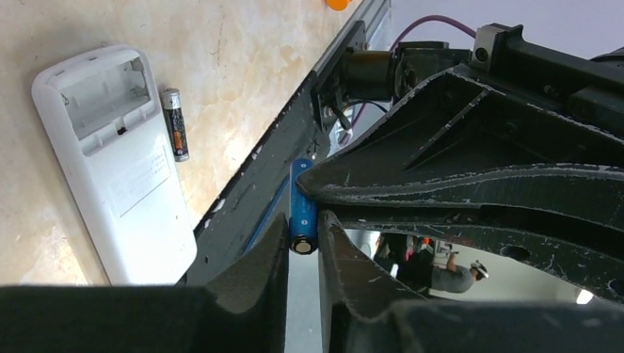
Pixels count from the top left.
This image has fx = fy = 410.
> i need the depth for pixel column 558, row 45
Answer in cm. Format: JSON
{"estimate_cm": 68.1}
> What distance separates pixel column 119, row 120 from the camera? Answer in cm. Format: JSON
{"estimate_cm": 18.0}
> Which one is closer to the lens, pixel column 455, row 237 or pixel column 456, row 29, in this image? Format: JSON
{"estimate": "pixel column 455, row 237"}
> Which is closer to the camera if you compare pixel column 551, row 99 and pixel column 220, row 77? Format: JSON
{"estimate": "pixel column 551, row 99"}
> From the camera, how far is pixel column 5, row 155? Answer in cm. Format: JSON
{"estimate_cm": 14.9}
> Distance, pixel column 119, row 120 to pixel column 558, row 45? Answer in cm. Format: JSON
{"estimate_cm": 73.6}
